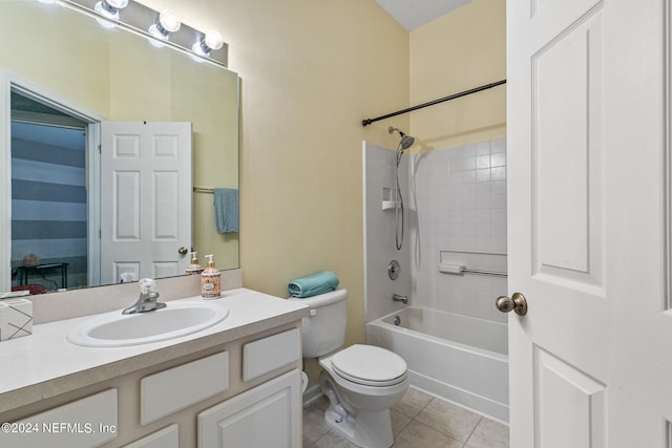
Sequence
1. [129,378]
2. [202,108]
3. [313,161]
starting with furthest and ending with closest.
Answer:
[313,161]
[202,108]
[129,378]

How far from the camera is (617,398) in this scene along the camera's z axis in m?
0.53

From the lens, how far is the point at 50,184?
3.31ft

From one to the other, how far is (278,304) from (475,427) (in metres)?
1.42

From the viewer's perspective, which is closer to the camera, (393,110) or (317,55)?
(317,55)

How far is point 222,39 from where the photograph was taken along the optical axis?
144cm

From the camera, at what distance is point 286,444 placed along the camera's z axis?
3.54 ft

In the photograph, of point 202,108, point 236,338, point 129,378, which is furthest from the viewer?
point 202,108

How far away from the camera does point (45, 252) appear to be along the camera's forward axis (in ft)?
3.30

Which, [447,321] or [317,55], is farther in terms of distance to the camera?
[447,321]

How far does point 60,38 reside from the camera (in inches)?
40.9

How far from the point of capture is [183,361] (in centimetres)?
83

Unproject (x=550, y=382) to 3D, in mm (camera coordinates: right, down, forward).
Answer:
(526, 389, 718)

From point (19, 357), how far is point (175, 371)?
1.19 feet

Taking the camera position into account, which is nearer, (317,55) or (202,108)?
(202,108)

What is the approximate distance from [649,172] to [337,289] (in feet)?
5.53

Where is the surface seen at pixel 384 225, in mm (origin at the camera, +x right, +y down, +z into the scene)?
(414, 9, 2482)

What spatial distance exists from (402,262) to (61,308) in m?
2.28

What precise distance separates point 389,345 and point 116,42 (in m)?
2.32

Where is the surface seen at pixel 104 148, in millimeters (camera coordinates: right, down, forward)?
(-897, -293, 1135)

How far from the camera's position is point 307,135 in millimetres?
1880

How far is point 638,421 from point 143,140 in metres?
1.67

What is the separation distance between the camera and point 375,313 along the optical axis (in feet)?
7.71
